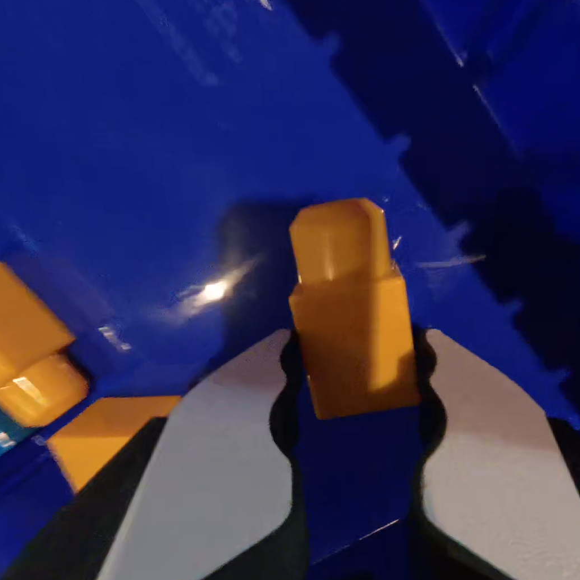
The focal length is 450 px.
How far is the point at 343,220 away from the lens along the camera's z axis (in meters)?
0.122

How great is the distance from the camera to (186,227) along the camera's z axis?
6.88 inches

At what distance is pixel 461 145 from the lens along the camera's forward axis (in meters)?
0.143

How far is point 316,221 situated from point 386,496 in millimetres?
130

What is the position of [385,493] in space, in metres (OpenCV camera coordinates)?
(0.043, 0.091, 0.186)

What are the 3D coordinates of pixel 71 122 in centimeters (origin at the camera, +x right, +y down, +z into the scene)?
(-6.8, -5.1, 17.5)

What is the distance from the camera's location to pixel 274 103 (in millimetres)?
155

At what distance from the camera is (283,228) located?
16.5 centimetres

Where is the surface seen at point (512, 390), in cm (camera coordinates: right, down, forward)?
(4.9, 2.2, 9.1)

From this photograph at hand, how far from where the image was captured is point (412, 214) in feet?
0.498

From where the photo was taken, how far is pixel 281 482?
0.074 m

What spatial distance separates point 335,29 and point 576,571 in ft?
0.482

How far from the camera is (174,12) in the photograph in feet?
0.513

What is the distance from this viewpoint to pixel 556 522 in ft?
0.195
